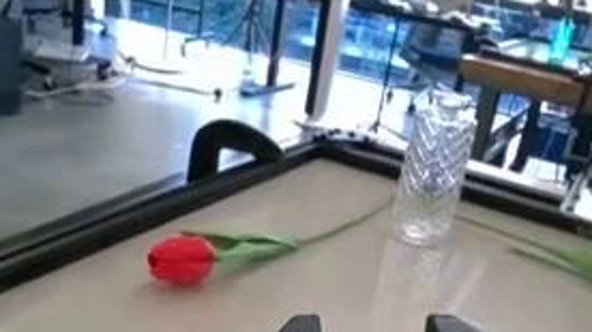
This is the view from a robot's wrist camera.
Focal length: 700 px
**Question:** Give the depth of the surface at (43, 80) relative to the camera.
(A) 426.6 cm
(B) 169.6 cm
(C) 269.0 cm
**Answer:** A

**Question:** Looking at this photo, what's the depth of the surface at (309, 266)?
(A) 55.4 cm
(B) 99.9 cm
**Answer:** A

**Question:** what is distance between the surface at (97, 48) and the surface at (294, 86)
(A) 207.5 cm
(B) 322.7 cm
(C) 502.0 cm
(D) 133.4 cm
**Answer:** D

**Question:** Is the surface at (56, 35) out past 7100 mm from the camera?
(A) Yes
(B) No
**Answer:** B

